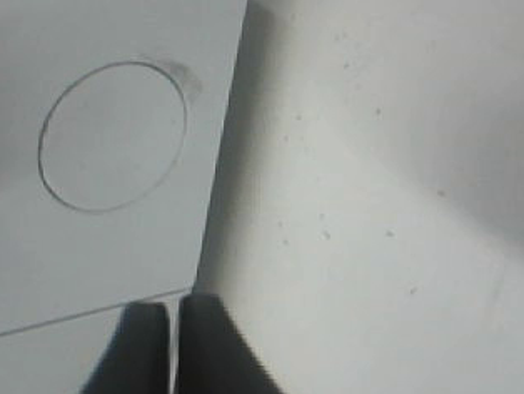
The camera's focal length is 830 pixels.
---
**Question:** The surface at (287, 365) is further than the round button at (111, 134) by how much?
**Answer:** 4.0 cm

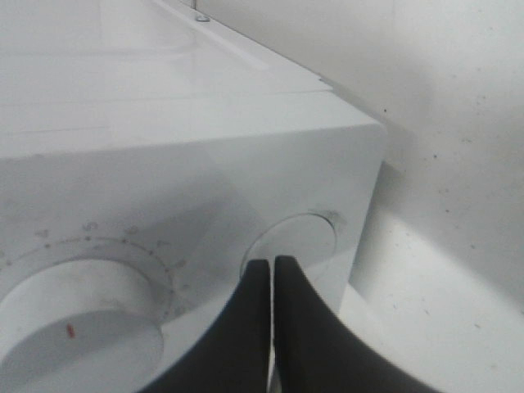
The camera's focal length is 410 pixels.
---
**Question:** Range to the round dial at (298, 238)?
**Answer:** 12.6 cm

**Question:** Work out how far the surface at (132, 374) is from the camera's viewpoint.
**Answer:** 10.0 cm

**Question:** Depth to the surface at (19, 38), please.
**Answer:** 14.9 cm

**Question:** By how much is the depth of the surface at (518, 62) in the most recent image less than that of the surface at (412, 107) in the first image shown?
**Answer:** 6.4 cm

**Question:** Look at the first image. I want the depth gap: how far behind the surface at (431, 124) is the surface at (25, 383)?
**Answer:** 3.0 cm

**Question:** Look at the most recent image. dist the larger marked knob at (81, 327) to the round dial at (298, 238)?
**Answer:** 6.4 cm

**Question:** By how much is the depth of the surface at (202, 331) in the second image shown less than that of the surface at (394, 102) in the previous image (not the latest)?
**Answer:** 4.4 cm

